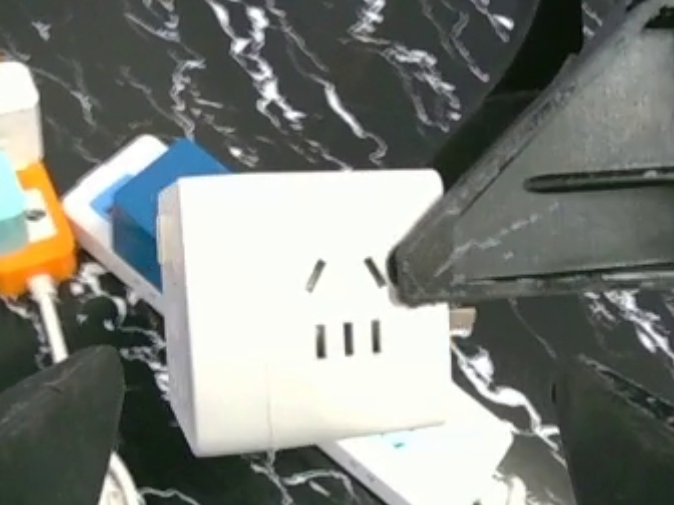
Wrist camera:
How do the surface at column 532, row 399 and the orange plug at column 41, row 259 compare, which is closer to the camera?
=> The orange plug at column 41, row 259.
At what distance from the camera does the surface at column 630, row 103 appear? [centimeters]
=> Roughly 17.0 cm.
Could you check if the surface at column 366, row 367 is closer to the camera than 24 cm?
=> Yes.
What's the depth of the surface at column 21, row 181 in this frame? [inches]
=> Roughly 18.3 in.
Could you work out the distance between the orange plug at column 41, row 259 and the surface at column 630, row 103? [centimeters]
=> Roughly 36.3 cm.
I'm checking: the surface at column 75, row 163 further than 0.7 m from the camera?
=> No.
